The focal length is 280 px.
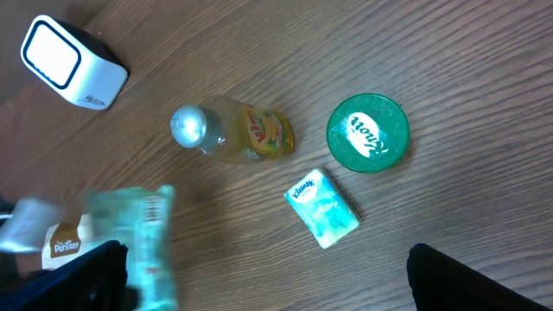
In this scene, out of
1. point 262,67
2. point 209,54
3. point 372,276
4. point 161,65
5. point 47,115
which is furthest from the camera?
point 47,115

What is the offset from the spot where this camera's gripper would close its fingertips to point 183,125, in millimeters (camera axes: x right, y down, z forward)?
(-64, -55, 103)

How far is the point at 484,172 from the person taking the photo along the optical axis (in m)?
0.262

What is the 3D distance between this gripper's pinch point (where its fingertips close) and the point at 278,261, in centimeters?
27.2

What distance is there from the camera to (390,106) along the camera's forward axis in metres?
0.217

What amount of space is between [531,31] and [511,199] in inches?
5.91

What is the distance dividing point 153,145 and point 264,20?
0.246 metres

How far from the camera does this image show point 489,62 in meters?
0.259

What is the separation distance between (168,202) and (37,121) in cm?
48.3

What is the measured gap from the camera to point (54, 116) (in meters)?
0.534

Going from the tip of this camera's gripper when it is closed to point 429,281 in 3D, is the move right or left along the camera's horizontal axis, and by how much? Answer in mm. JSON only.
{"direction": "right", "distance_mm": 46}

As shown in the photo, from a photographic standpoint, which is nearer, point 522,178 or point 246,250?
point 522,178

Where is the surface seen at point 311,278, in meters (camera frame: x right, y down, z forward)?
(0.044, 0.147, 0.332)

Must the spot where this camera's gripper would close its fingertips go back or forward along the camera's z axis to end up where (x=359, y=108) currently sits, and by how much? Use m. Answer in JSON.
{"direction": "forward", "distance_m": 0.131}

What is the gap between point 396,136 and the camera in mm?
215

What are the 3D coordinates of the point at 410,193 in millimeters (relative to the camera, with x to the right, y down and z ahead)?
(140, 40, 287)

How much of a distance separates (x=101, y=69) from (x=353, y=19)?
359 millimetres

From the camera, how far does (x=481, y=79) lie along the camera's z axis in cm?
26.1

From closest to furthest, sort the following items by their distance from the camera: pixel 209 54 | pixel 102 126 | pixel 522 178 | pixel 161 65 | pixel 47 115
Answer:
pixel 522 178 → pixel 209 54 → pixel 161 65 → pixel 102 126 → pixel 47 115

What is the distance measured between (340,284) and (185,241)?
0.737 feet

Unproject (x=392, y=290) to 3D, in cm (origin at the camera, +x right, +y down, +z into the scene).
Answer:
(12.6, 14.5, 29.6)

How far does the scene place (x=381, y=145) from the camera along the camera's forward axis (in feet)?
0.720

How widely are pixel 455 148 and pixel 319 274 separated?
20.0cm

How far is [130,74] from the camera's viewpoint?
17.70 inches

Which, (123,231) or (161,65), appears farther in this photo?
(161,65)

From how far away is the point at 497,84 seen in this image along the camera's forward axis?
0.842 feet
